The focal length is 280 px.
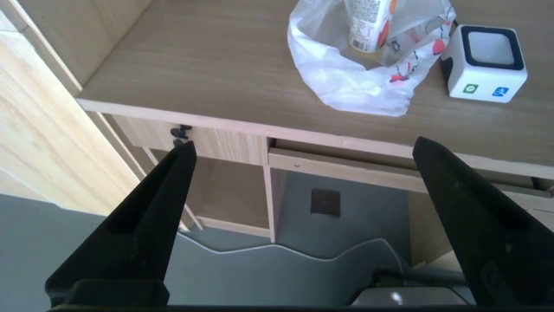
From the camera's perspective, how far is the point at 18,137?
0.641 metres

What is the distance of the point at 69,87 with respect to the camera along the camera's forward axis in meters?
0.470

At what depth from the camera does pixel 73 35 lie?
0.454 metres

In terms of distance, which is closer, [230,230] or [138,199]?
[138,199]

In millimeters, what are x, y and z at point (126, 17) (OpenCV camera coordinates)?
(-301, -288, 562)

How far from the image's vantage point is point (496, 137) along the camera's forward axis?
17.14 inches

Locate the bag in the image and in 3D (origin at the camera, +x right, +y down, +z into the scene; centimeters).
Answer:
(346, 74), at (9.7, -12.6, 40.6)

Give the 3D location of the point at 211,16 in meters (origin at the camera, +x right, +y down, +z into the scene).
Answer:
(-0.142, -0.313, 0.606)

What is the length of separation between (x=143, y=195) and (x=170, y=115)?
1.307ft

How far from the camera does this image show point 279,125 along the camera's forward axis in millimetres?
441

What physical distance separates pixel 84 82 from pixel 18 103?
0.526 feet

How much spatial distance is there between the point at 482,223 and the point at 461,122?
17.16 inches

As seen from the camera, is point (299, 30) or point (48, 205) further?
point (48, 205)

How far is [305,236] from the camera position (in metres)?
1.083

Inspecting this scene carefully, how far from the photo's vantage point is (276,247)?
3.476 feet

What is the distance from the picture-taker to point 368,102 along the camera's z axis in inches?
16.83

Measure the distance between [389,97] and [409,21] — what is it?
0.688 ft
